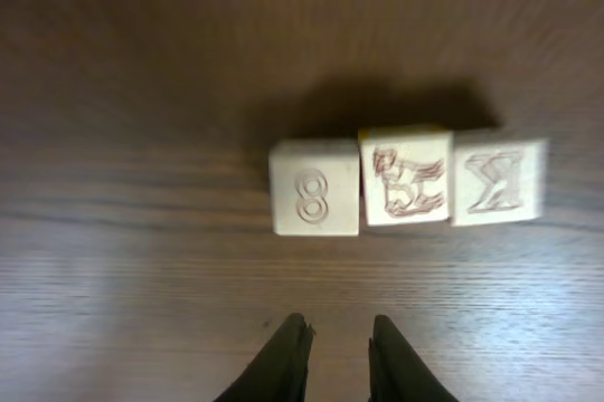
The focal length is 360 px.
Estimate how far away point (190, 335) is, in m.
0.18
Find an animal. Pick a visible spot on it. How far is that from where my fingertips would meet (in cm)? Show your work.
Where the fingertips would meet: at (336, 333), depth ≈ 9.5 cm
Animal: at (403, 173), depth ≈ 12.3 cm
Ahead = object depth - fingertip depth = 12.3 - 9.5 = 2.8 cm
Right of the fingertips ≈ 2.3 cm
Down from the fingertips ≈ -4.4 cm
Distance = sqrt(ahead^2 + right^2 + down^2) = sqrt(2.8^2 + 2.3^2 + (-4.4)^2) = 5.7 cm
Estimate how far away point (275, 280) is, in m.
0.17
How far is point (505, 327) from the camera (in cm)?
17.7
